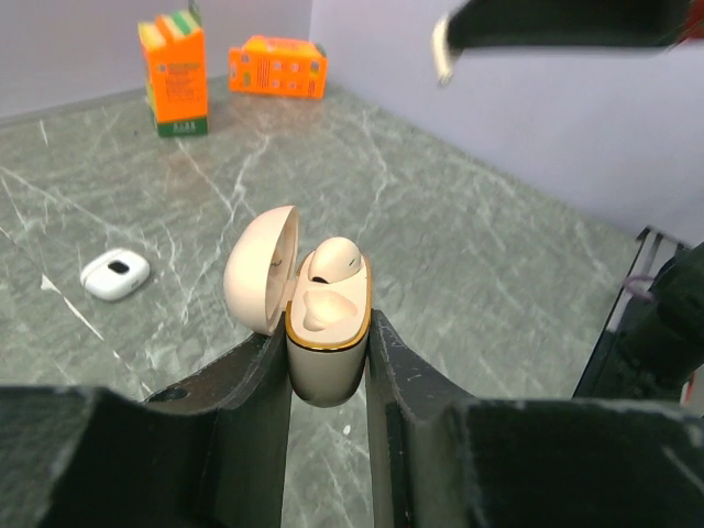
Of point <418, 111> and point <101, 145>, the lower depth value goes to point <101, 145>.
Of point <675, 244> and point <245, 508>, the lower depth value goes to point <245, 508>.
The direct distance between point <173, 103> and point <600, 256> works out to 60.1 cm.
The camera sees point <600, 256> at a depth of 57.2 cm.
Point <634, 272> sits 56.0 cm from the camera.
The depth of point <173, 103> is 56.2 cm.
